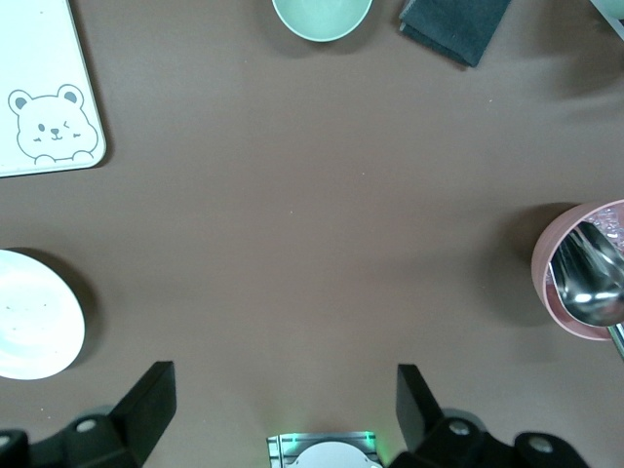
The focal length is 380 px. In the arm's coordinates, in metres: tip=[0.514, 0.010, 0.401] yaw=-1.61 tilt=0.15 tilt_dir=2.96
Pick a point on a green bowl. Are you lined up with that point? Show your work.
Green bowl: at (317, 19)
Spot straight below the gripper: (310, 204)
Gap right in the image ≈ 0.013 m
Gap up in the image ≈ 0.237 m
Image right, in the arm's axes = (cos(yaw), sin(yaw)) = (cos(-1.61), sin(-1.61)) = (-0.039, -0.999)
Image up, in the arm's axes = (-sin(yaw), cos(yaw)) = (0.999, -0.039)
Move = gap right * image right + gap up * image up = 0.013 * (-0.039, -0.999) + 0.237 * (0.999, -0.039) = (0.236, -0.022) m
Goal = tip + move = (0.514, 0.010) + (0.236, -0.022) = (0.750, -0.012) m
Distance to move = sqrt(0.236^2 + (-0.022)^2) = 0.237 m
Lined up (within 0.02 m)? 0.237 >= 0.02, so no
